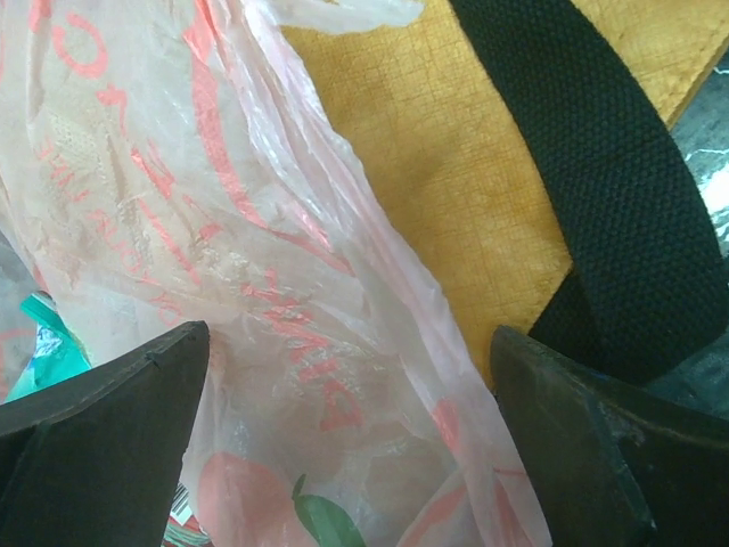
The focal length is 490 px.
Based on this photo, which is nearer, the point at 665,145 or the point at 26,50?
the point at 665,145

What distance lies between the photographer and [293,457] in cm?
17.2

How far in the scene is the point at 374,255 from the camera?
148 mm

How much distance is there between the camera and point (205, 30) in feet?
0.514

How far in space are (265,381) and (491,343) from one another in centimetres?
7.5

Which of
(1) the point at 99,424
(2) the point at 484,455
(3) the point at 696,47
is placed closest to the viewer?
(1) the point at 99,424

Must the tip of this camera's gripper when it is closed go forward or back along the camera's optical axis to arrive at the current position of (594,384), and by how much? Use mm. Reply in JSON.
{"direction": "back", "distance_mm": 53}

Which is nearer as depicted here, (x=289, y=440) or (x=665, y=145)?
(x=665, y=145)

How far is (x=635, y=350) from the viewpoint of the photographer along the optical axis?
0.133m

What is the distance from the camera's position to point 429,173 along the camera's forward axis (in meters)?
0.151

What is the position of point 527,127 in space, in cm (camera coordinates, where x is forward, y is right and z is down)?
(13.9, 4.6, -4.1)

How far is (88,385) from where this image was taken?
9.4cm

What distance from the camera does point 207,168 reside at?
0.157m

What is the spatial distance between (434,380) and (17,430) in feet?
0.360

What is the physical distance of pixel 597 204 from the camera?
0.132 metres

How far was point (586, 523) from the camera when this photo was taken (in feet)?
0.298

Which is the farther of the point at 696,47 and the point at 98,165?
the point at 98,165

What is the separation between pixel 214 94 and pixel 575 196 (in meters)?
0.113

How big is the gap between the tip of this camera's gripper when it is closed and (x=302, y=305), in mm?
19

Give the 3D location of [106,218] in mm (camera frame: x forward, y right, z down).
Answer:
(168, -89, -19)

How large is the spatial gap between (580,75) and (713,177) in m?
0.052

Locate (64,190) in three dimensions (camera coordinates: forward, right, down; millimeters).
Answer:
(170, -106, -29)

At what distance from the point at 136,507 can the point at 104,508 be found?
0.55 inches

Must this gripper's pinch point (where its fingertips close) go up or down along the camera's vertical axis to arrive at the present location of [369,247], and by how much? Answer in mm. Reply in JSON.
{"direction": "up", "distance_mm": 27}

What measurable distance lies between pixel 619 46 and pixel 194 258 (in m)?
0.137

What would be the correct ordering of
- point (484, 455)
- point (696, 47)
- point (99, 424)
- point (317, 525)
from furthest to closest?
1. point (317, 525)
2. point (484, 455)
3. point (696, 47)
4. point (99, 424)

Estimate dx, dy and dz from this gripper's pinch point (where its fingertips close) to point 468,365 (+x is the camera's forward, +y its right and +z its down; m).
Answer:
(0.000, 0.037, 0.008)
